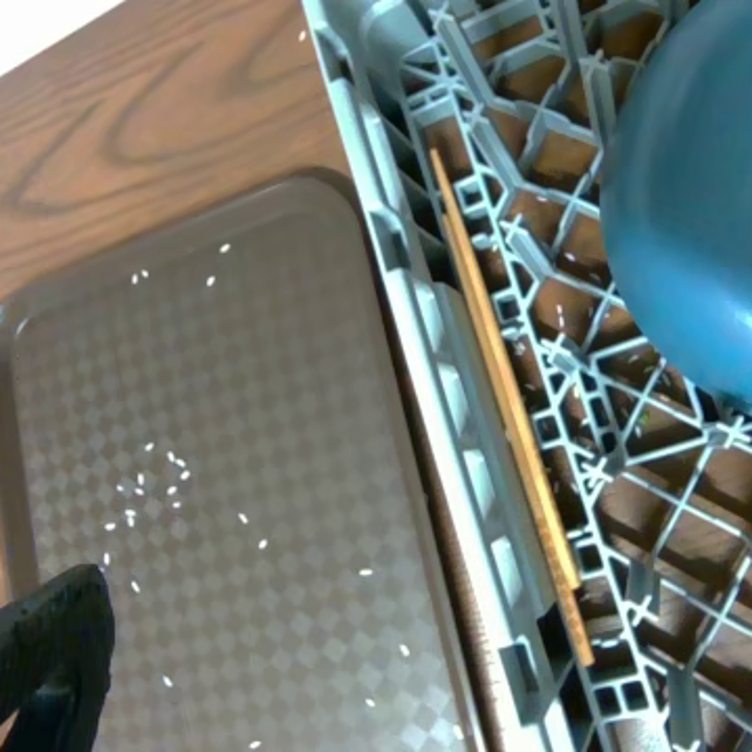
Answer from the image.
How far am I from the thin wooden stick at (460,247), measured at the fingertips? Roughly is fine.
281 mm

